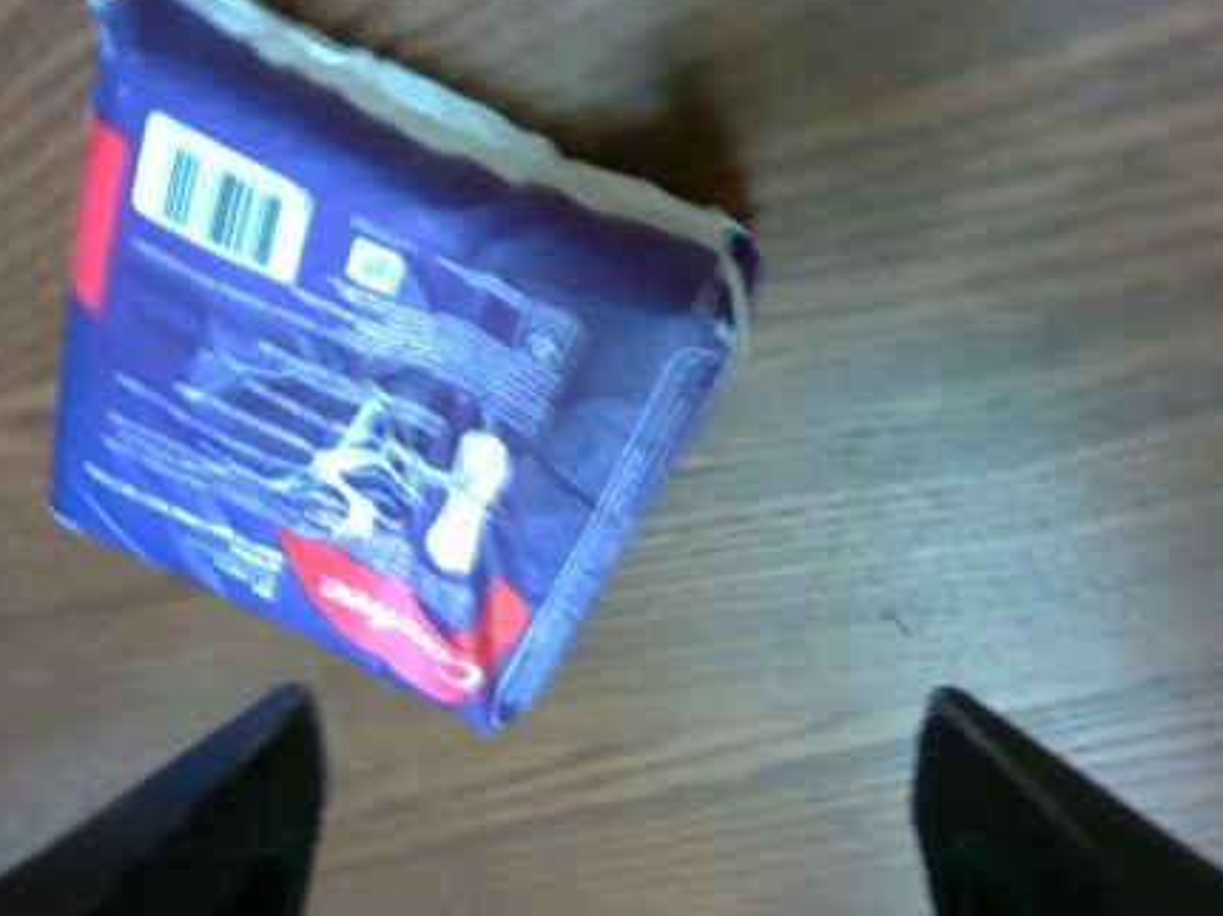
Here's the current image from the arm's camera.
If this camera image were flipped horizontally once, which side of the barcode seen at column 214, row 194 would the package be on: right or left?
left
If every pixel's x is replaced by image width minus x, does the barcode then sit to the left or right of the package?
right
When sorting by increasing size, is it an error if the barcode comes earlier than the package?
no
With the barcode in the right hand and the package in the left, each pinched across its width, which hand has the smaller gap between its fingers, left arm or right arm?
right arm
